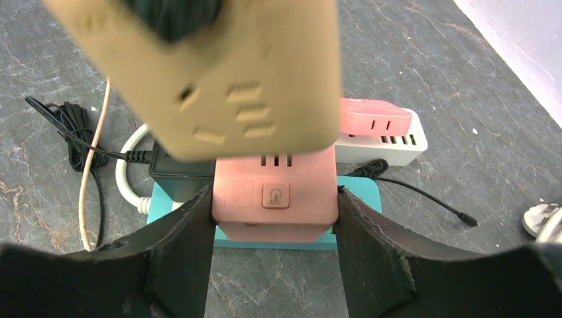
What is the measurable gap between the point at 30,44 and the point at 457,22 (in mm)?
554

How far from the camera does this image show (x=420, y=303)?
0.200ft

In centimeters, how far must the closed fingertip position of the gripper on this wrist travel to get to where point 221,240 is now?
6.3

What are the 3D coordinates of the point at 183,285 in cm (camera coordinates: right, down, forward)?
(-3.1, 4.0, 9.2)

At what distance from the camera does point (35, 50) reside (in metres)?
0.253

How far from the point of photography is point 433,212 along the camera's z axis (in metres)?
0.268

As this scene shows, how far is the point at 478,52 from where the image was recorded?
422 millimetres

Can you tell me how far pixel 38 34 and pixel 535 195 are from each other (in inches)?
20.73

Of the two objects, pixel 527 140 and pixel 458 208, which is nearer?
pixel 458 208

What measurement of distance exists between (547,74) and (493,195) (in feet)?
0.821

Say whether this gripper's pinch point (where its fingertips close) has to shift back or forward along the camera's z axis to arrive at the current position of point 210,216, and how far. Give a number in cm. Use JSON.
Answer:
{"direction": "back", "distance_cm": 2.3}

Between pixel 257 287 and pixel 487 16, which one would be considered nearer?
pixel 257 287

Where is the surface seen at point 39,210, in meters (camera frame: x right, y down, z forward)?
(-0.164, 0.034, 0.194)

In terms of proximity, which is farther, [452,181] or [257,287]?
[452,181]

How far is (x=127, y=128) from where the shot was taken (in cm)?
23.8

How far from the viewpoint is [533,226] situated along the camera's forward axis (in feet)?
0.872

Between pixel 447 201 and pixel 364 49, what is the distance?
0.675ft

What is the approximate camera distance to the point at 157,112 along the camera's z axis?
6.8cm

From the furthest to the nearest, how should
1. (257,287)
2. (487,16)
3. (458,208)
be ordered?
(487,16)
(458,208)
(257,287)

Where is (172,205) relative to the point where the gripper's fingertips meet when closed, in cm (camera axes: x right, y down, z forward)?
(-6.8, 1.3, 3.5)

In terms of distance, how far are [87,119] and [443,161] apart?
33.7cm

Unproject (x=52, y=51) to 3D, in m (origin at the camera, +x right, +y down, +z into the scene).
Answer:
(-0.205, -0.098, 0.256)

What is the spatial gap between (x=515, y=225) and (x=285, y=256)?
0.240 meters

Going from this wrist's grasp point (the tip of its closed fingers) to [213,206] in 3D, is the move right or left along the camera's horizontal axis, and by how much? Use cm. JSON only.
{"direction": "left", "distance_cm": 2.8}

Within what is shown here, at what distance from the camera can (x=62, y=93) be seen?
0.239m

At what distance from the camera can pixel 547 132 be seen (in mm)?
367

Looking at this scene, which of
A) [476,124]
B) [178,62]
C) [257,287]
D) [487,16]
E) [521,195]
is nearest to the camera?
[178,62]
